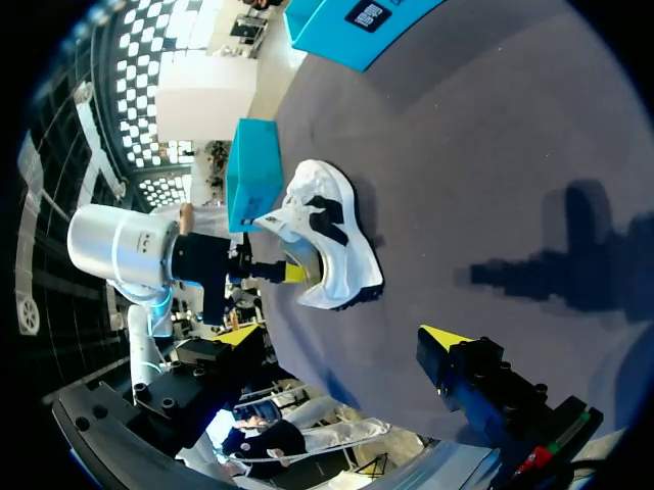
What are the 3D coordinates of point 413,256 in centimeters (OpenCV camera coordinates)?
(9.4, 0.8, 27.1)

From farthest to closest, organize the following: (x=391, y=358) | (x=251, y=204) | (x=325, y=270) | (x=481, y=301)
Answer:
(x=251, y=204)
(x=391, y=358)
(x=325, y=270)
(x=481, y=301)

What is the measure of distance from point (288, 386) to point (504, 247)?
482.6cm

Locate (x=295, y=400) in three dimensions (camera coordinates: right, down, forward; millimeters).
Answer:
(-822, 2705, 3135)

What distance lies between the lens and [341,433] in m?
1.21

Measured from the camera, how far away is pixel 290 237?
304mm

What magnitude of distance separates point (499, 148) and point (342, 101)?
0.31 meters

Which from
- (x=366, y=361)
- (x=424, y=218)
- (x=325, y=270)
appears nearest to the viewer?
(x=424, y=218)

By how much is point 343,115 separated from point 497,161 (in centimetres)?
29.3

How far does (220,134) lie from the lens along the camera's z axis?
15.211 feet

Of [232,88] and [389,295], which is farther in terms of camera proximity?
[232,88]

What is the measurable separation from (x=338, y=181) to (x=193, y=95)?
6.02 meters

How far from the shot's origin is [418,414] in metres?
0.27

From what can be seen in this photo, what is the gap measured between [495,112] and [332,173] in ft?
0.89

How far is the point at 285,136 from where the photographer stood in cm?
58.4

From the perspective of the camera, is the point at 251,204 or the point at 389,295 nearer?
the point at 389,295

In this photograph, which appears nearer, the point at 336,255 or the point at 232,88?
the point at 336,255

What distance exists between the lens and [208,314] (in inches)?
8.82

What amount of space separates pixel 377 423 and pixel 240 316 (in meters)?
3.66

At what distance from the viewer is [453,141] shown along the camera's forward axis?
0.652ft

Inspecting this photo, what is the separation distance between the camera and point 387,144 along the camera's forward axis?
0.28 meters

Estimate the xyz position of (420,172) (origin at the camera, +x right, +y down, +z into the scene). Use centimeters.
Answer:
(9.9, -9.9, 24.4)

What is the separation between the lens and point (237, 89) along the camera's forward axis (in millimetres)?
3829
